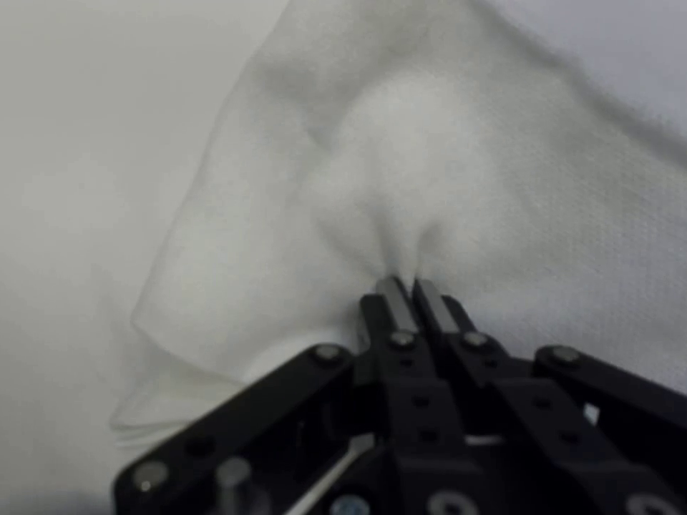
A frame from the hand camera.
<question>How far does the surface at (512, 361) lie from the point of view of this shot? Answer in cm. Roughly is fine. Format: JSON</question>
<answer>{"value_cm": 13}</answer>
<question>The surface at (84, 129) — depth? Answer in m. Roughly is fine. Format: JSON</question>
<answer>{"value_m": 0.21}</answer>
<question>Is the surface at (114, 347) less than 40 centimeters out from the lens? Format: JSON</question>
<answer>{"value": true}</answer>
